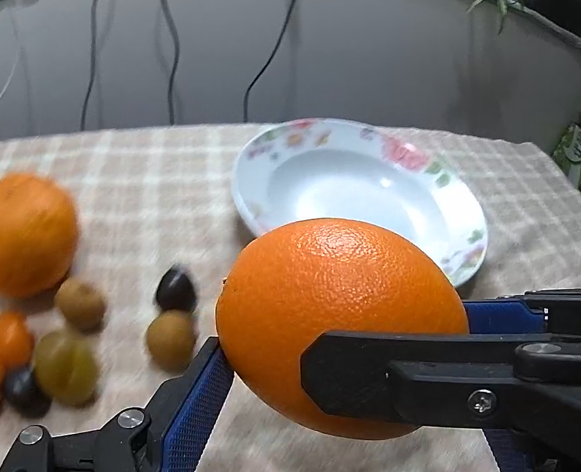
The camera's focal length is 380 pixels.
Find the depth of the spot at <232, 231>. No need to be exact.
Estimated at 246 millimetres.
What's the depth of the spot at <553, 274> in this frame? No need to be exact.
Around 266 millimetres.
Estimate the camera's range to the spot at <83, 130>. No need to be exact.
Its depth is about 473 millimetres.
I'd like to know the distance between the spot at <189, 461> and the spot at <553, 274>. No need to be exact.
roughly 315 millimetres
